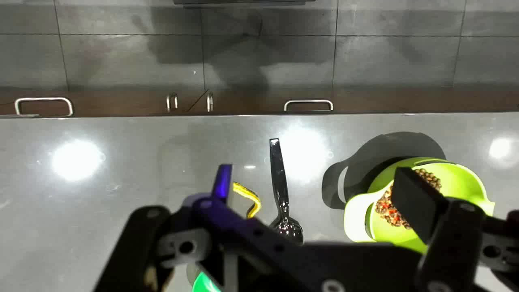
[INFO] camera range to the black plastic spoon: 0.543 meters
